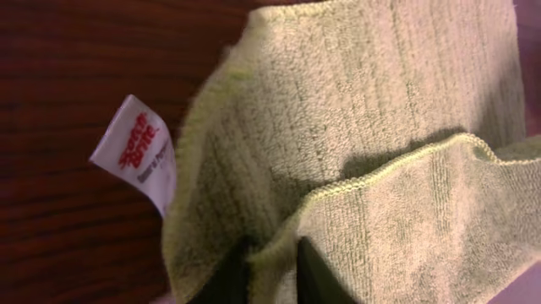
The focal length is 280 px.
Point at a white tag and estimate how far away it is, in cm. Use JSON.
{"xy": [134, 152], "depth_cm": 8.4}
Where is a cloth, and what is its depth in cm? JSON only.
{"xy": [381, 152], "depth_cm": 13.9}
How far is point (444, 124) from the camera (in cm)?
16.7
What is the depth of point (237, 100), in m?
0.10
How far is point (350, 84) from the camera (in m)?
0.13
